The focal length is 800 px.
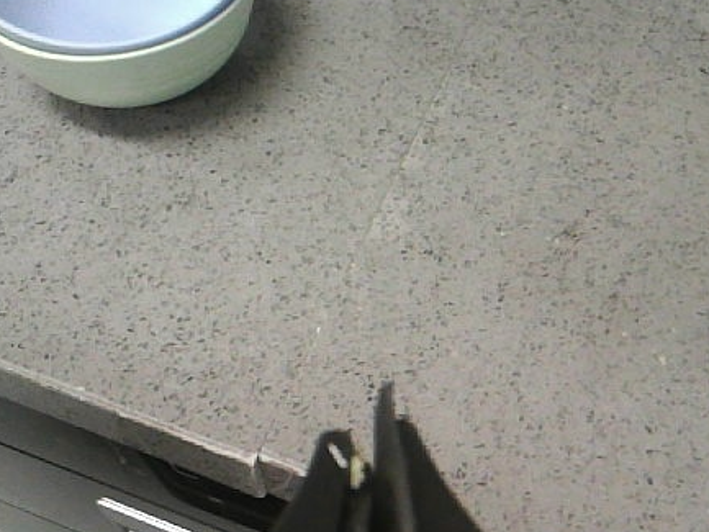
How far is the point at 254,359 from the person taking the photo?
0.31 metres

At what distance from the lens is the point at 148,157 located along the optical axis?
0.38 metres

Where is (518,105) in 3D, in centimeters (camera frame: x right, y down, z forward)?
(8.0, -7.8, 39.0)

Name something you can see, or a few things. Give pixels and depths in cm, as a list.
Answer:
- green bowl (146, 67): 34.5 cm

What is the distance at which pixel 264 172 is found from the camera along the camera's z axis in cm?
36.9

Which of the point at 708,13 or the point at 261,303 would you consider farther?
the point at 708,13

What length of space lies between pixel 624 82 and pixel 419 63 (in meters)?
0.10

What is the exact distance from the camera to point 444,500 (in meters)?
0.09

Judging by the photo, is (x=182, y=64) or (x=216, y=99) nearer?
(x=182, y=64)

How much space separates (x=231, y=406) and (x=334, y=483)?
214mm

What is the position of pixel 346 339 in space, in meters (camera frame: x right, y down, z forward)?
(-0.003, 0.029, 0.318)

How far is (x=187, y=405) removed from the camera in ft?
1.00

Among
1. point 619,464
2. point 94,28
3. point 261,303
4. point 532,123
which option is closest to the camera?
point 619,464

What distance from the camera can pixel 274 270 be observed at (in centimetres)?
33.8

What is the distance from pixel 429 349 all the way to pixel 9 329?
16.8 cm

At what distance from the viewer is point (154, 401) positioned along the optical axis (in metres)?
0.30

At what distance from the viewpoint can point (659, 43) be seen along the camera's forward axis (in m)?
0.41

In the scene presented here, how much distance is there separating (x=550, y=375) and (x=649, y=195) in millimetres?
104
